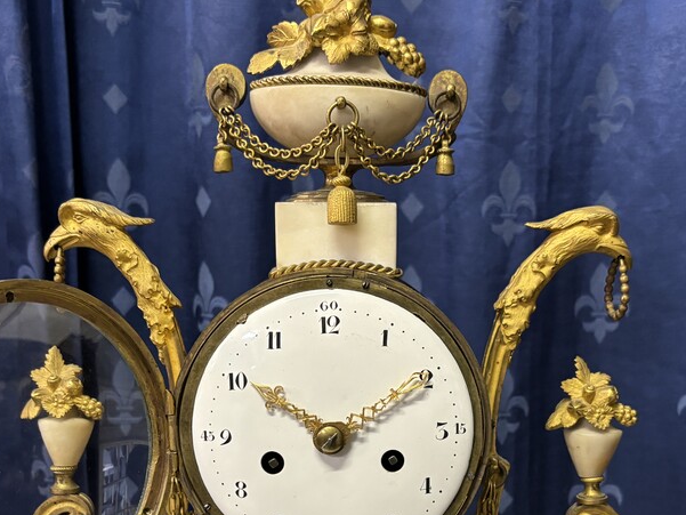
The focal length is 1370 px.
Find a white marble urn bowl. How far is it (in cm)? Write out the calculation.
Position in the image: (317, 95)
Edge pixels: (249, 101), (427, 101)
Size in the image = 427 − 249 = 178 px
Physical size ≈ 7.9 cm
Depth = focal length × physical size ÷ size in the image = 1370 × 7.9 ÷ 178 = 60.8 cm
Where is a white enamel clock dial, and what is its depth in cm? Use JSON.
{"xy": [331, 391], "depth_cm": 60.6}
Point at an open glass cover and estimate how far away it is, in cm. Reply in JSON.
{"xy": [2, 461], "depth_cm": 61.4}
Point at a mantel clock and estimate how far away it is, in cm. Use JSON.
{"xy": [279, 488], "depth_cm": 61.3}
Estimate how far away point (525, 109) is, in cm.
77.5
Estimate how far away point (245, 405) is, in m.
0.609
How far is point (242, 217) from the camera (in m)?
0.777
